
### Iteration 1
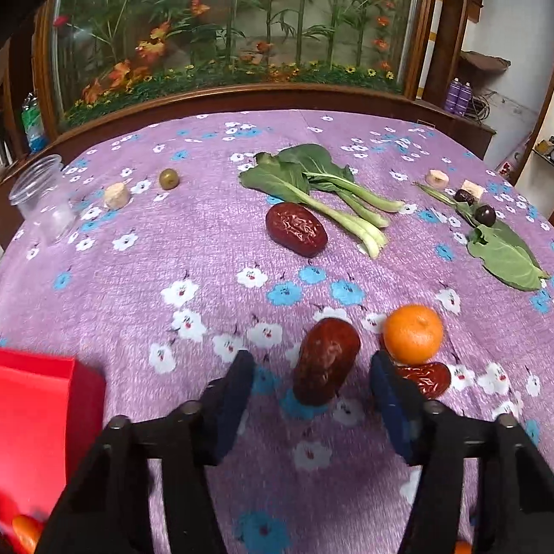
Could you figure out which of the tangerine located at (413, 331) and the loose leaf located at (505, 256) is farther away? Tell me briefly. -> Probably the loose leaf.
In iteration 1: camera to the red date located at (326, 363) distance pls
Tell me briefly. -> It's about 12.2 centimetres away.

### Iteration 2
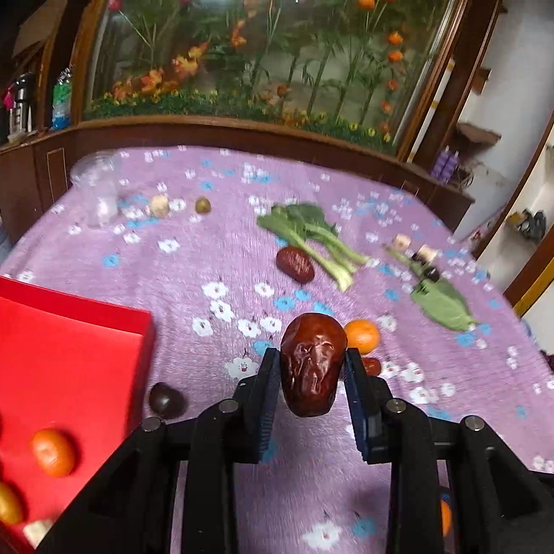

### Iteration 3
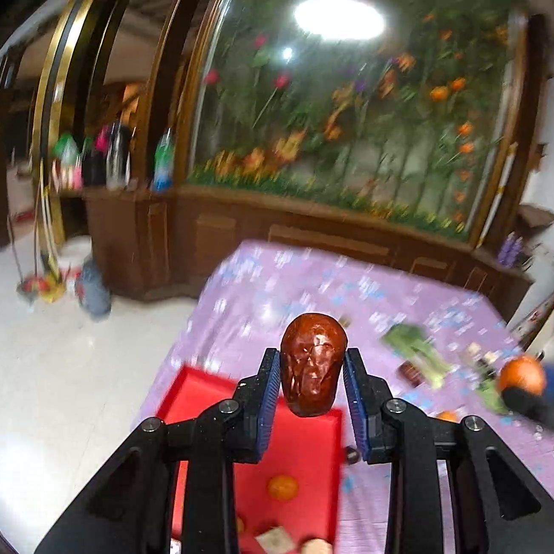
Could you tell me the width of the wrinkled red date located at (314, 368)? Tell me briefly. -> It's about 2.7 centimetres across.
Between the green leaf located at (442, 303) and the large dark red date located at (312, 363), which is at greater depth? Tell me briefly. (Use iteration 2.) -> The green leaf is further.
